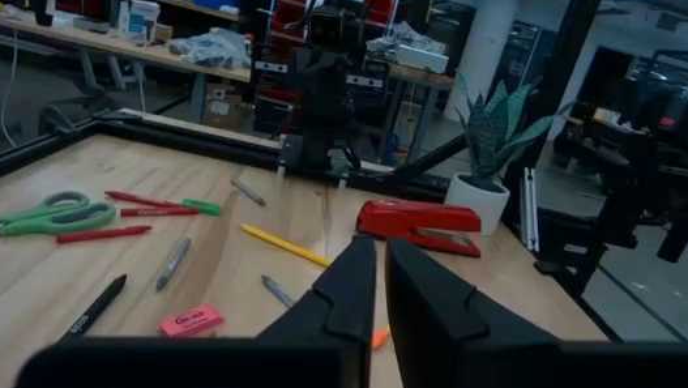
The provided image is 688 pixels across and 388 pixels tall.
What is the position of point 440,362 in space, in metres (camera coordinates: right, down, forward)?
(0.015, 0.027, 0.067)

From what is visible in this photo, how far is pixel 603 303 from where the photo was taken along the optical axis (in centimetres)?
260.0

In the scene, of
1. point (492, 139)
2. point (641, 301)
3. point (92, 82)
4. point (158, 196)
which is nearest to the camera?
point (158, 196)

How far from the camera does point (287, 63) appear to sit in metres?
0.580

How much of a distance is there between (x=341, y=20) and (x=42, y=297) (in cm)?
44.1

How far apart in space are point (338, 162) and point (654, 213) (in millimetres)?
614

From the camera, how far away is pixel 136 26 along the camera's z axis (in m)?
2.206

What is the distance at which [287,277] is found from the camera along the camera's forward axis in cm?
44.3

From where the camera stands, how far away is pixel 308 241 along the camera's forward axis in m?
0.528

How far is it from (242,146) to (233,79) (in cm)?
137.5

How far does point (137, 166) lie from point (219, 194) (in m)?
0.132

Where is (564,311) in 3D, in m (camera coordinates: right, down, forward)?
(0.273, 0.146, 0.521)

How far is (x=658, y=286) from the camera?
298.2 cm

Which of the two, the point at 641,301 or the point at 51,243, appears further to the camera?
the point at 641,301

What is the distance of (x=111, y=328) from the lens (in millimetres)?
321

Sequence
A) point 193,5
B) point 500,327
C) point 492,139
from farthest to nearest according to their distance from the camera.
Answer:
point 193,5 > point 492,139 > point 500,327

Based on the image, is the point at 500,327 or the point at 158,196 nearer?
the point at 500,327

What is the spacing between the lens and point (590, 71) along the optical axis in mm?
5410

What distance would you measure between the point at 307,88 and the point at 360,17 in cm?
14.6

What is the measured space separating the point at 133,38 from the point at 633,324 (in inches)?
127.40

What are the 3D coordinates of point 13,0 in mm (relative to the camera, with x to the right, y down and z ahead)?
(-1698, -994, 2145)

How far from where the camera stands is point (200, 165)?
673 mm

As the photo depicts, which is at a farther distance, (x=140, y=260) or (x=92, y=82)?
(x=92, y=82)
